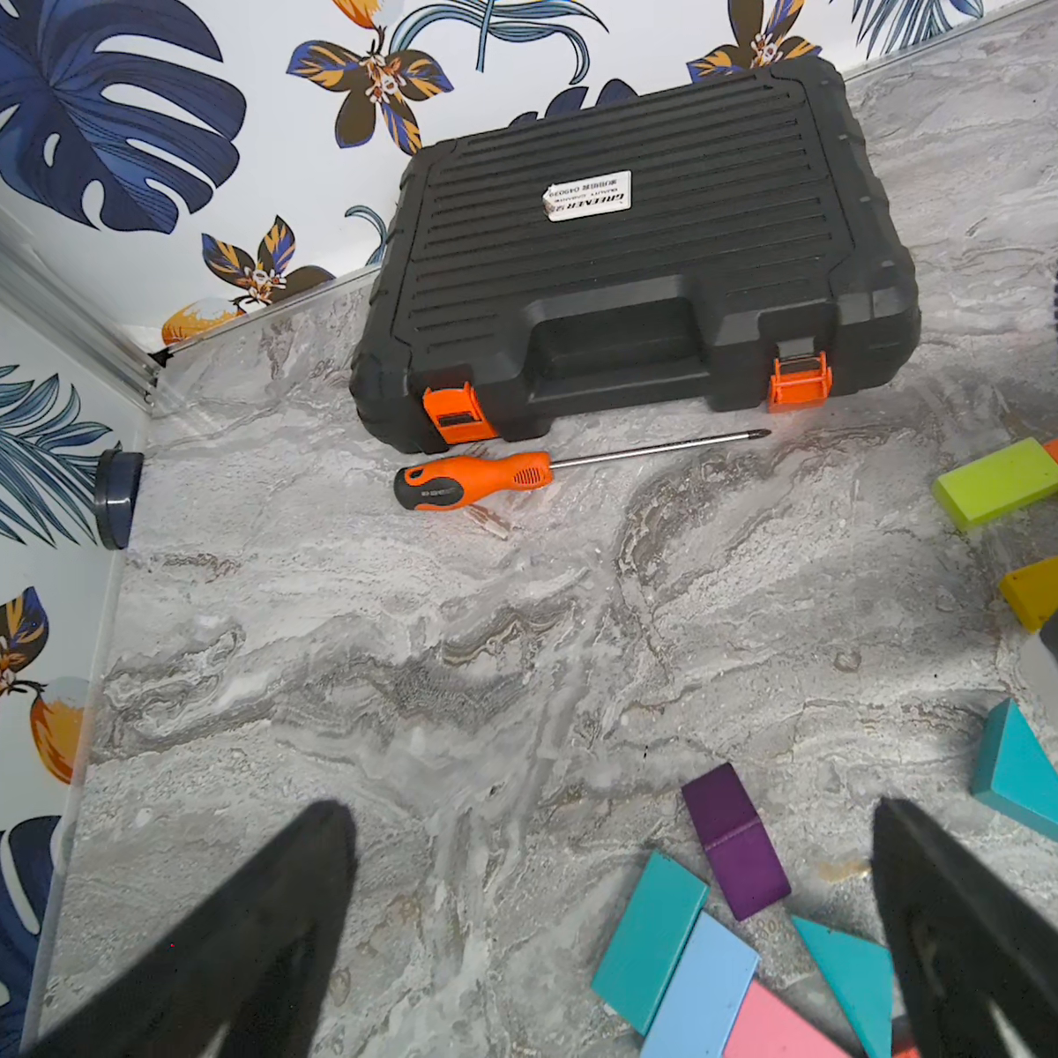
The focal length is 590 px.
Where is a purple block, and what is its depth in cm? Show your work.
Pixel: (737, 844)
Endpoints: (705, 854), (764, 828)
Size in the image = √((764 - 705)² + (854 - 828)²) = 64 px
True size ≈ 2.9 cm
Distance from the camera = focal length × true size / size in the image = 590 × 2.9 / 64 = 26.7 cm
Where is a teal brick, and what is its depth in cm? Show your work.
Pixel: (649, 942)
Endpoints: (616, 927), (680, 957)
Size in the image = √((680 - 616)² + (957 - 927)²) = 71 px
True size ≈ 3.0 cm
Distance from the camera = focal length × true size / size in the image = 590 × 3.0 / 71 = 24.9 cm
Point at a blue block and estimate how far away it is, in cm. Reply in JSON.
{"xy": [701, 994], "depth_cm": 25.4}
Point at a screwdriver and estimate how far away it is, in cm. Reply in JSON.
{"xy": [476, 481], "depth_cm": 40.4}
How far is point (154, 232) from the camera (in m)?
0.545
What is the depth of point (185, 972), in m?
0.063
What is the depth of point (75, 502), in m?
0.507
